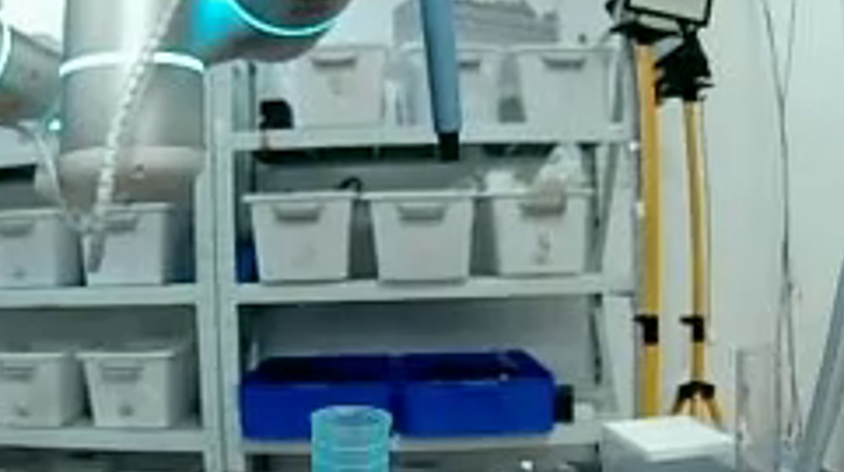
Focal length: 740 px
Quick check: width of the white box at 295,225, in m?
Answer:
approx. 0.25 metres
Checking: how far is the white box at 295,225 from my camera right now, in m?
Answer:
approx. 1.93 metres
